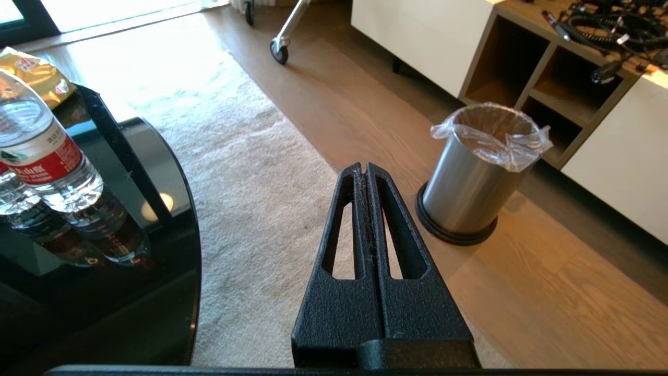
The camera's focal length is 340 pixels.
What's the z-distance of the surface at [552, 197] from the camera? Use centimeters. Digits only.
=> 101.8
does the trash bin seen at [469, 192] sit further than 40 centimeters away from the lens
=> Yes
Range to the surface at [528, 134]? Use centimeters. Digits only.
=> 73.0
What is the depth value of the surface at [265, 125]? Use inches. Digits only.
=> 46.1
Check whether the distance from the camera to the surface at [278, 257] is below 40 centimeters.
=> No
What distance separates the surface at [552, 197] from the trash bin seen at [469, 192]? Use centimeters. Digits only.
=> 42.3
